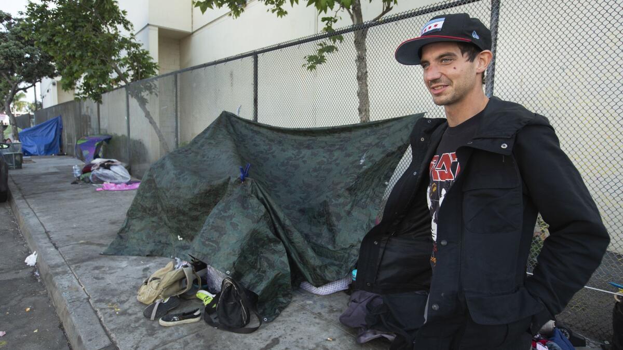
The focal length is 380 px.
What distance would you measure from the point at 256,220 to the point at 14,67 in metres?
20.8

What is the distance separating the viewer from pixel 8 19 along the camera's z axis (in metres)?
18.1

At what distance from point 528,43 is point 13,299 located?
6.05m

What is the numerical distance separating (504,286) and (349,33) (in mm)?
4630

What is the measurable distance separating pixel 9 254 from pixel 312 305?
172 inches

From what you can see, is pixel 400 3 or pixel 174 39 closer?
pixel 400 3

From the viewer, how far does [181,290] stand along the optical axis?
10.8 ft

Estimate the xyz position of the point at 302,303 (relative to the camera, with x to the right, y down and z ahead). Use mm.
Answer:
(-74, 1111, 3273)

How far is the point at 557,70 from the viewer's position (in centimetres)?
388

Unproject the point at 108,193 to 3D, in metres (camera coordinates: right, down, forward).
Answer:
(-4.35, 0.39, 8.11)

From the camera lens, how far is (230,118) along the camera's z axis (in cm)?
459

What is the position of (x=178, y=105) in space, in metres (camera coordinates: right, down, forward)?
(-2.88, -1.52, 8.21)

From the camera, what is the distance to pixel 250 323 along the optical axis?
9.51ft

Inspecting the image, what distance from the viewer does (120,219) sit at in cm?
604

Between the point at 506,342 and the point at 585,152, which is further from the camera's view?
the point at 585,152

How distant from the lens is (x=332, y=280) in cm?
341

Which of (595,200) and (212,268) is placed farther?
(595,200)

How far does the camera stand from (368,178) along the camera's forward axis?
3.64m

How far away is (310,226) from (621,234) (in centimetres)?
316

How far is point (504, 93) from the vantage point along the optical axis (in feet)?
14.9

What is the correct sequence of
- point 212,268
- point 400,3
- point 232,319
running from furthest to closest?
point 400,3
point 212,268
point 232,319

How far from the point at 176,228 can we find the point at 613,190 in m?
4.67

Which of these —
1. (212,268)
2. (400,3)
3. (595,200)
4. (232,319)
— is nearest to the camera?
(232,319)
